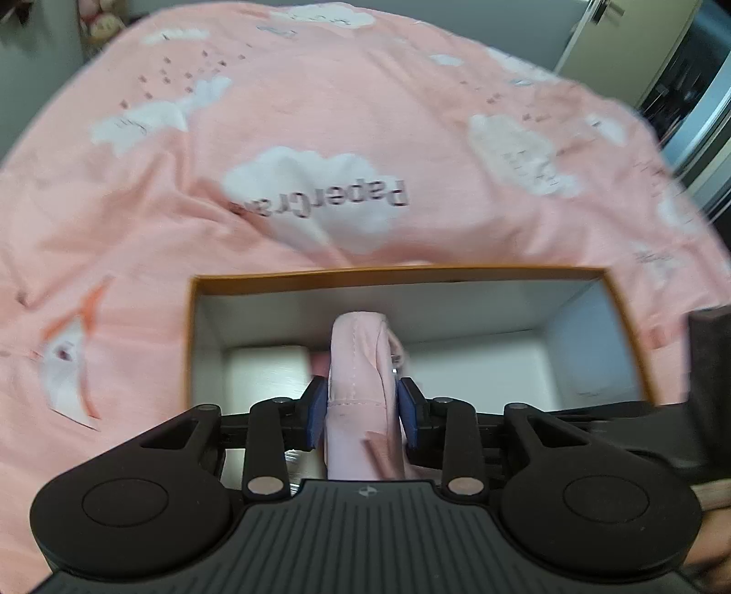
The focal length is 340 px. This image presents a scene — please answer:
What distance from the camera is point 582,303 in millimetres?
227

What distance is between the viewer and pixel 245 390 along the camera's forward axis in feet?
0.628

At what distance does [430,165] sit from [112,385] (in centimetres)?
30.6

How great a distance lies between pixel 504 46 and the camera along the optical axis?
117.0cm

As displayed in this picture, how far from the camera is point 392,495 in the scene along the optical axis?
0.187 ft

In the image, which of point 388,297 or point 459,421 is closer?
point 459,421

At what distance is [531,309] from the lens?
24.1 centimetres

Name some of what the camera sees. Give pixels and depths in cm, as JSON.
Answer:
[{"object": "pink cloud-print duvet", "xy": [320, 137], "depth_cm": 26.9}, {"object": "orange-rimmed box", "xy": [411, 273], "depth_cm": 17.0}, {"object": "pale pink fabric pouch", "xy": [359, 366], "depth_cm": 14.2}]

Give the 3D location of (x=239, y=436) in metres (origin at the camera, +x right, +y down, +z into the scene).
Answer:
(-0.036, 0.038, 0.085)

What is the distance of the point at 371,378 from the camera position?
0.138 m

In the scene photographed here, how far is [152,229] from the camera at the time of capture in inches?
9.20

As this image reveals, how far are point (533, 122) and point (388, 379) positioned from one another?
1.592ft

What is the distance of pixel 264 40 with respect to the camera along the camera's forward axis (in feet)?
1.423

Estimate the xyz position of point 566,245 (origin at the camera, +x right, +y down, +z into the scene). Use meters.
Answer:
(0.208, -0.058, 0.309)

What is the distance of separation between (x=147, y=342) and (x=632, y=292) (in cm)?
47.7

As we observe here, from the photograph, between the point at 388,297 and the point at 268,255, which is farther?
the point at 268,255

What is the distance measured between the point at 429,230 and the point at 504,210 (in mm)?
82

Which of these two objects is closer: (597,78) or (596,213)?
(596,213)
